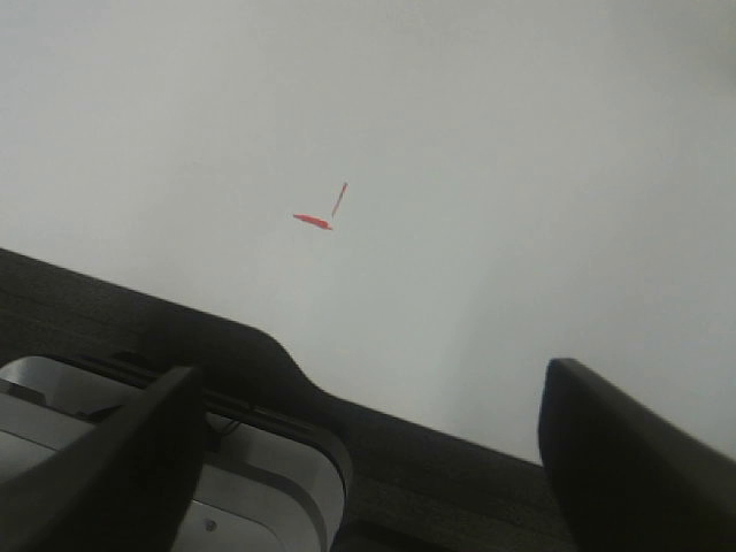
Camera-to-point x=588, y=245 range?
35.2 cm
Say the depth of point x=252, y=29.
38.4 cm
how far away is point x=362, y=213 from the camera in this shot
36.5 cm
Distance of point x=721, y=36 from camera < 30 cm? (Y/N)
N
Find the distance between point x=671, y=215 and the camera.
35.0 cm
How much distance separates the camera from point x=66, y=261?
37.6 cm
